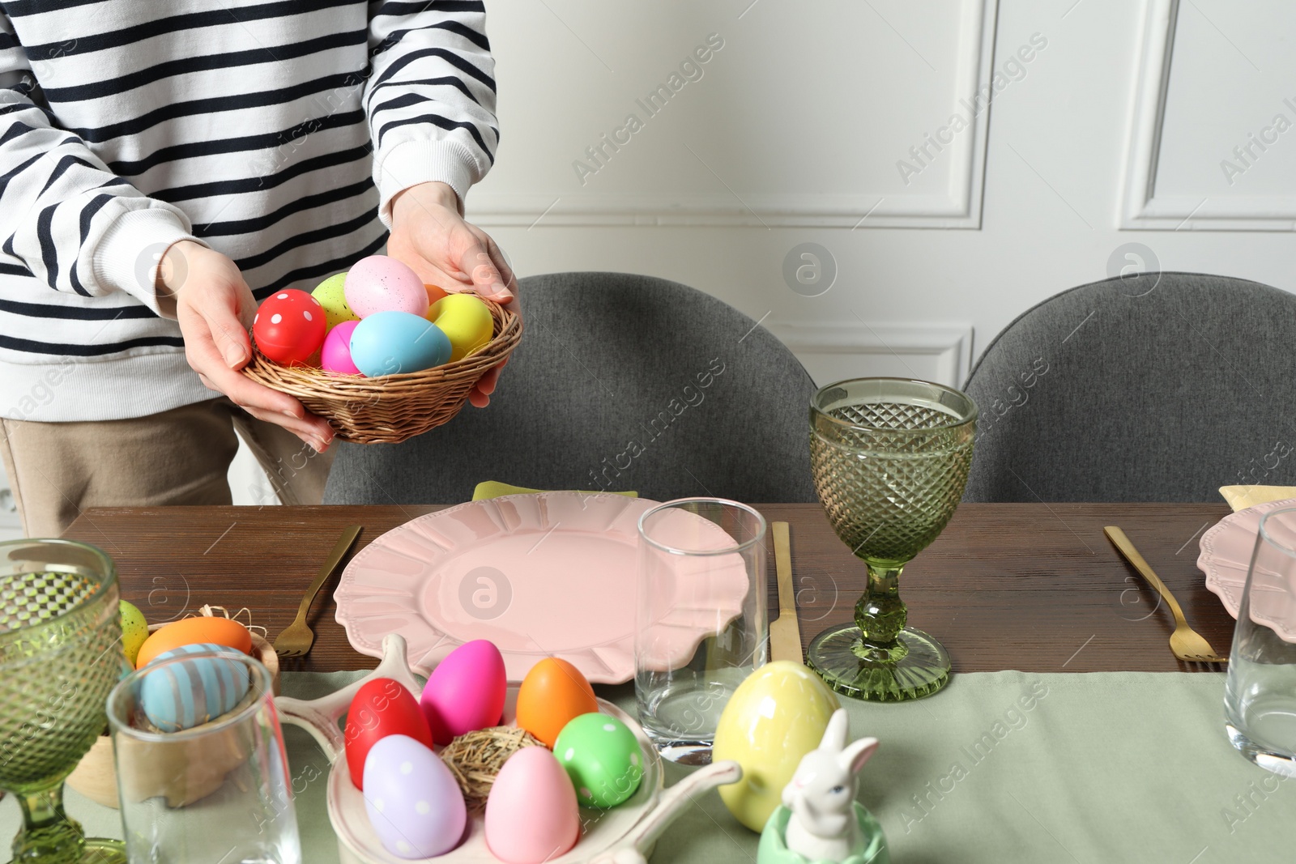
Which has the lower depth value, the pink ceramic plate @ (529, 585) or the clear drinking glass @ (697, 619)?
clear drinking glass
Going by depth from the camera, is the wooden bowl the nearer one relative to the green glass goblet @ (887, 521)? True or false?
true
In the actual world, the wooden bowl @ (101, 751) is how far from the point at (736, 729)? In meters, please.
0.308
What distance separates the green napkin @ (520, 490) from the camera? In meters, please.
1.042
Which is farther away in this picture, the point at (1151, 428) or the wicker basket?
point at (1151, 428)
farther from camera: the point at (125, 33) or the point at (1203, 674)?
point at (125, 33)
I'd like the distance from the camera to the point at (736, 729). In meters, please.
0.689
For the log: distance between the green napkin @ (520, 490) and the wicker basket @ (392, 391)? In meters, please.
0.183
